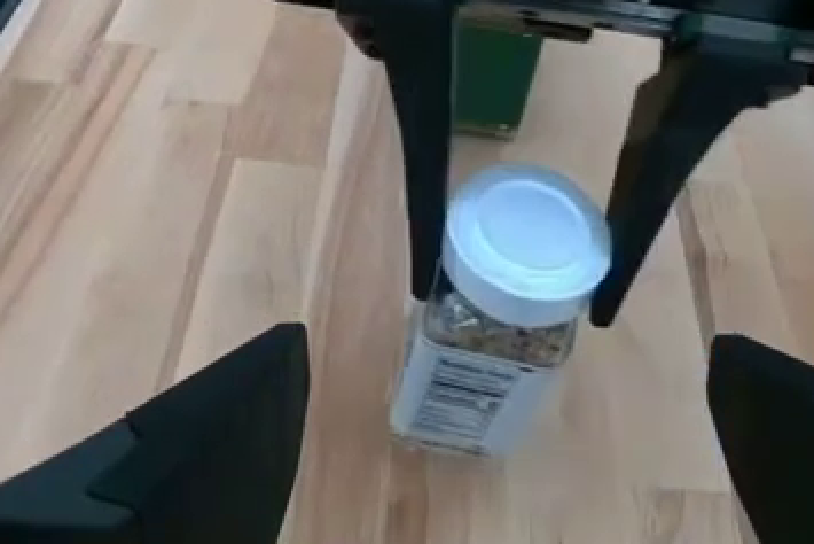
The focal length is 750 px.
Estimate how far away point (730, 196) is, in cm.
39.0
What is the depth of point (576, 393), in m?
0.310
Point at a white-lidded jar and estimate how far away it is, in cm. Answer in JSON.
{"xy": [523, 251], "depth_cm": 18.8}
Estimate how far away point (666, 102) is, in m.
0.186
